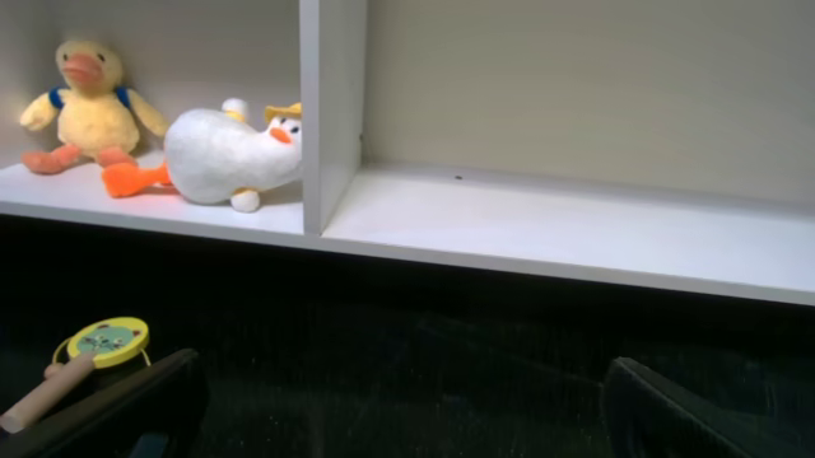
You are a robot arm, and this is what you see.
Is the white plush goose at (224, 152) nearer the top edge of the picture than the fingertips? Yes.
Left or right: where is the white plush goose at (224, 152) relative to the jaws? left
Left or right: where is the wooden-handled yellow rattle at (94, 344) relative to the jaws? left
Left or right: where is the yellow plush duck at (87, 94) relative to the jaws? left
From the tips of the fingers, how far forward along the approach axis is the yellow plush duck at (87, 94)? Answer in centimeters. 30.1
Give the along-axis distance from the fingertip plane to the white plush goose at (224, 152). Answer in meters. 0.214
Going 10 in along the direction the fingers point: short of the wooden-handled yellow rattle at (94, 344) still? No.
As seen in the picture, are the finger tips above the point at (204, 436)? Yes.
